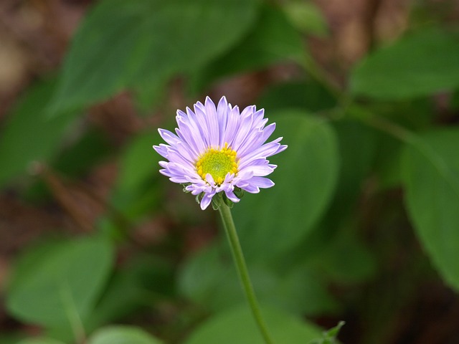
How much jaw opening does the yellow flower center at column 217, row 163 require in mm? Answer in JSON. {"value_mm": 12}
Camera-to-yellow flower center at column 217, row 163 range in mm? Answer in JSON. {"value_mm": 272}
